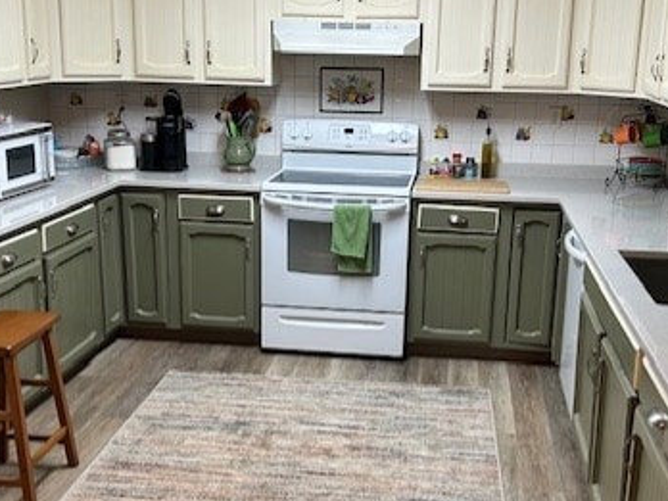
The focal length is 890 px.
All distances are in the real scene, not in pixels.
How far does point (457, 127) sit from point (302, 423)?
6.44 ft

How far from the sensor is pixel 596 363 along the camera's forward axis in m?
3.00

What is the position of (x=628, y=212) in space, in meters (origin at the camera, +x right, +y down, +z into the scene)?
(1.28, -0.17, 3.86)

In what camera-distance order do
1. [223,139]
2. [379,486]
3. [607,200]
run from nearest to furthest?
[379,486]
[607,200]
[223,139]

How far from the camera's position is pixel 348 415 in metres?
3.83

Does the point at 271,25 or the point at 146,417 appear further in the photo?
the point at 271,25

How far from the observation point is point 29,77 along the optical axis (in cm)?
422

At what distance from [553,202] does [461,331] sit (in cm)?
79

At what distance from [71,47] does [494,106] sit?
220cm

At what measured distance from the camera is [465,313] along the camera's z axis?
4409 millimetres

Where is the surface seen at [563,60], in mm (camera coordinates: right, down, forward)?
(1126, -930, 4382)

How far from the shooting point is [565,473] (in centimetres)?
333

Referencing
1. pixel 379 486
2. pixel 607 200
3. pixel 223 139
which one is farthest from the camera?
pixel 223 139

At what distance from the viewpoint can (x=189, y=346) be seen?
469 cm

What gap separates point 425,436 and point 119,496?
1253 millimetres

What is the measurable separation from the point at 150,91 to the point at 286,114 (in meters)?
0.78

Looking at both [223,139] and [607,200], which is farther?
[223,139]

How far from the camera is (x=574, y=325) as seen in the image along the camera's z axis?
3.62 meters

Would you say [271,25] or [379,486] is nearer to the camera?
[379,486]

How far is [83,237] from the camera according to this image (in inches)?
164

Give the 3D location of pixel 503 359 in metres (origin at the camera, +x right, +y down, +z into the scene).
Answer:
(0.87, 0.56, 4.50)

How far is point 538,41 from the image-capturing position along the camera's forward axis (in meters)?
4.38

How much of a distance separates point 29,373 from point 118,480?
0.76 meters
